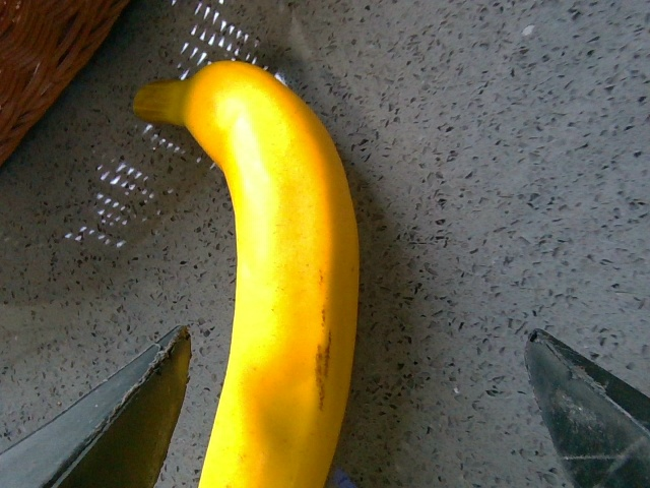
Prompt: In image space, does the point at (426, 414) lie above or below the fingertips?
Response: below

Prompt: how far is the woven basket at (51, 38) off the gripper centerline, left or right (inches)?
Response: left by 4.4 in

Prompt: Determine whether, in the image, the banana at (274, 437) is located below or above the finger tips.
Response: below

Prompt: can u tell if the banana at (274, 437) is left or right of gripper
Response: left

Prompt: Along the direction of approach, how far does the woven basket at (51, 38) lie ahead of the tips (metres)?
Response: approximately 0.095 m

